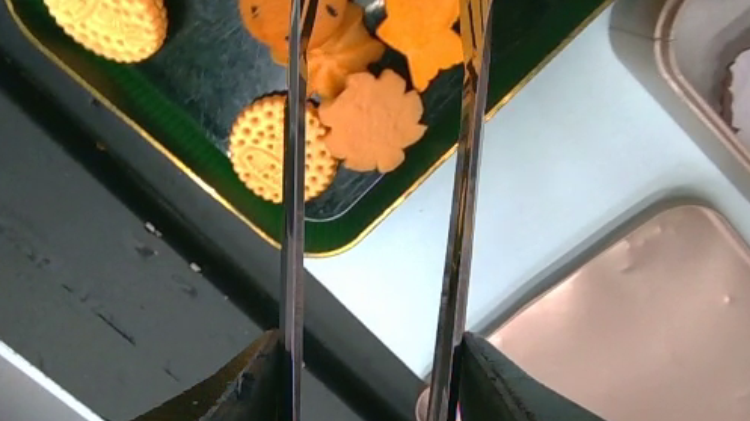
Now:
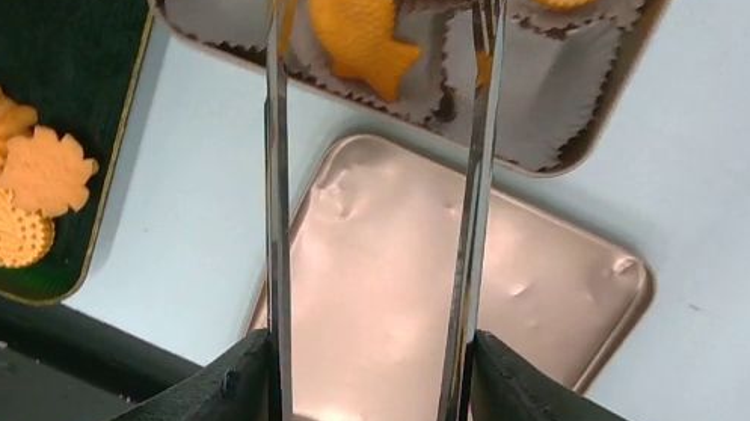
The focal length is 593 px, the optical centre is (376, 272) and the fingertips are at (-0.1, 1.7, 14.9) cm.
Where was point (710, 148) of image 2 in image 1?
out of view
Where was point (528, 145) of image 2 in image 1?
out of view
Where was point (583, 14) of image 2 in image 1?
out of view
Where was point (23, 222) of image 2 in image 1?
[310, 160]
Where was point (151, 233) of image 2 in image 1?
[425, 214]
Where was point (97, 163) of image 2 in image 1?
[425, 132]
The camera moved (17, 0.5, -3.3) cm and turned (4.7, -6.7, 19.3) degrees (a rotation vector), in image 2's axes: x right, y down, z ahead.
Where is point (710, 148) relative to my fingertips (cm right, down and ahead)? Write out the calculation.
Same point in image 1: out of view, so can't triangulate
Depth ≈ 28.7 cm
Right of the camera ≈ 16.4 cm
Down from the camera ≈ -6.1 cm
From the fingertips = (right, down, depth) - fingertips = (16.4, -6.1, 28.7) - (-0.1, 1.7, 14.9) = (16.5, -7.8, 13.8) cm
Between the fingers? no
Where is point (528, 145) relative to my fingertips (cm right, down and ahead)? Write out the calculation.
Same point in image 1: out of view, so can't triangulate
Depth ≈ 26.0 cm
Right of the camera = (x - centre x) * depth / focal length = (528 - 376) * 26.0 / 593 = 6.7 cm
Down from the camera = (y - centre y) * depth / focal length = (145 - 272) * 26.0 / 593 = -5.6 cm
From the fingertips = (right, down, depth) - fingertips = (6.7, -5.6, 26.0) - (-0.1, 1.7, 14.9) = (6.8, -7.3, 11.1) cm
Between the fingers? no
